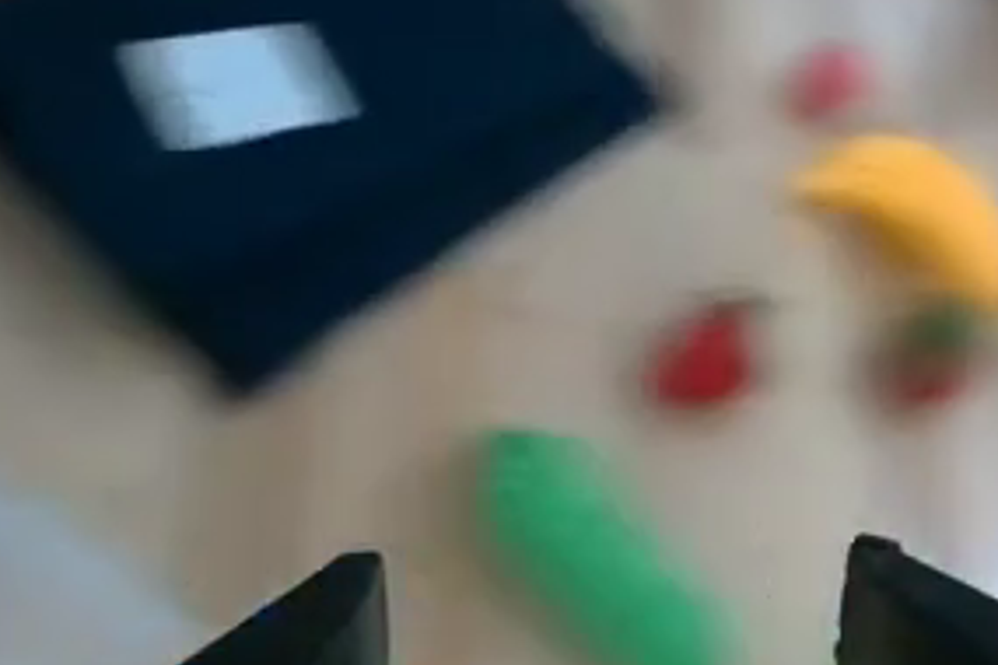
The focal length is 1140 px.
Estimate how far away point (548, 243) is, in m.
0.368
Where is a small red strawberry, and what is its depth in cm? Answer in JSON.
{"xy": [705, 355], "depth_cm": 34.1}
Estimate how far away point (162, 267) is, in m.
0.275
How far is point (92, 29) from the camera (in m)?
0.311
